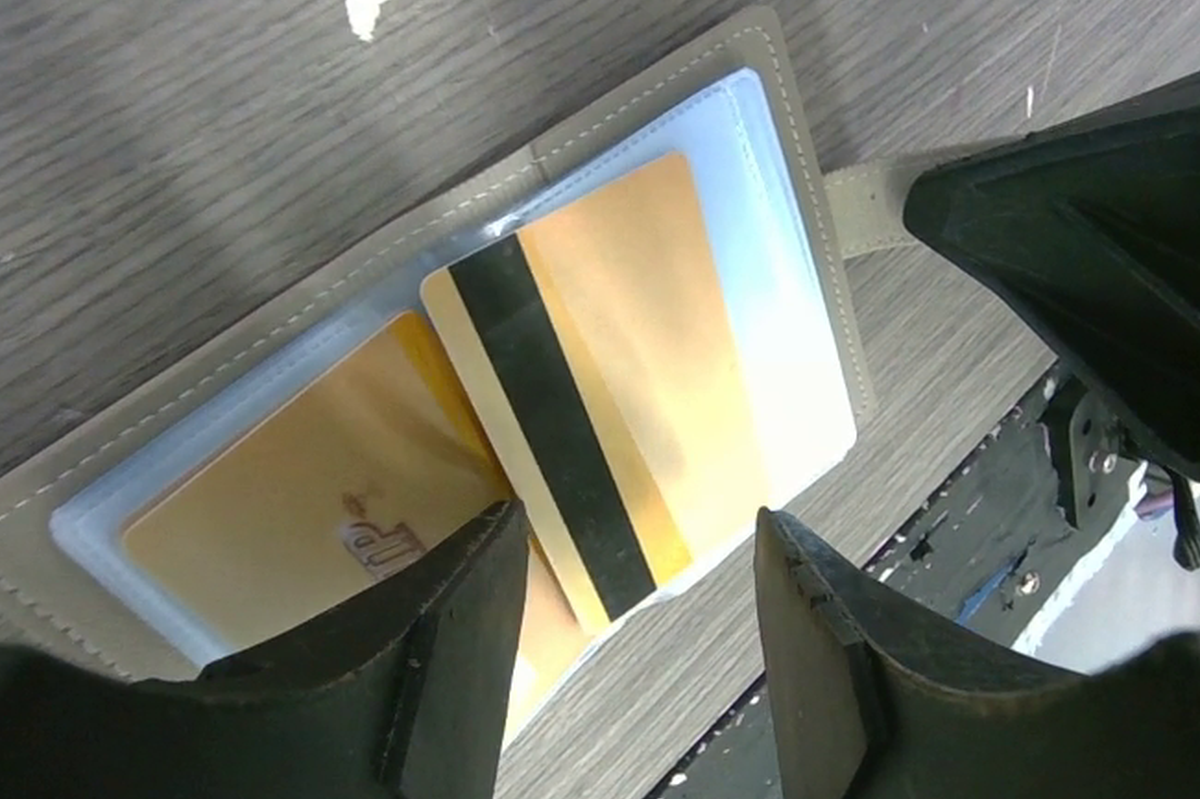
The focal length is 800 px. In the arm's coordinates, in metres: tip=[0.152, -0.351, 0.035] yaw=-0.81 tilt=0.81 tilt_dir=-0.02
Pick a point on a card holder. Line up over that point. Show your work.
Card holder: pixel (21, 545)
Spot straight below the gripper: (600, 502)
Gap right in the image ≈ -0.090 m
Gap up in the image ≈ 0.013 m (as if seen from straight overhead; perspective puts the point's pixel below the landing spot)
Image right, in the arm's axes = (cos(yaw), sin(yaw)) = (cos(-0.81), sin(-0.81)) = (0.689, -0.724)
Image up, in the arm's axes = (-sin(yaw), cos(yaw)) = (0.724, 0.689)
Move = gap right · image right + gap up · image up = -0.090 · (0.689, -0.724) + 0.013 · (0.724, 0.689) = (-0.053, 0.074) m
Target = tip + move = (0.152, -0.351) + (-0.053, 0.074) = (0.099, -0.277) m
Distance to move = √((-0.053)² + 0.074²) = 0.091 m
Lined up already (within 0.02 m)? 0.091 ≥ 0.02, so no
